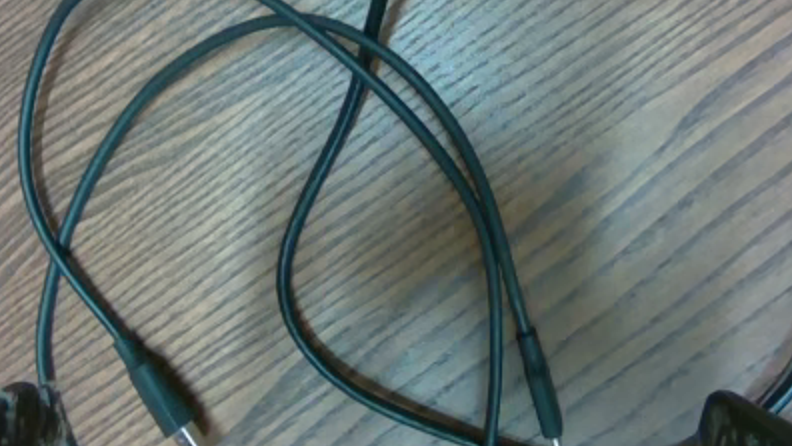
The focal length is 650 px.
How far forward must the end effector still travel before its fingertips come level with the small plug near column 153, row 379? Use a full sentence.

The fingertips would come level with the small plug near column 153, row 379 after a forward move of 0.099m.

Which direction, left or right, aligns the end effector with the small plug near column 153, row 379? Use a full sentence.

In the photo, the small plug near column 153, row 379 is found to the left of the gripper.

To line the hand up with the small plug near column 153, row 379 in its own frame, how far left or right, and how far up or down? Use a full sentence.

Aligning the claw with the small plug near column 153, row 379 in the gripper's frame takes 0.078m to the left and 0.079m down.

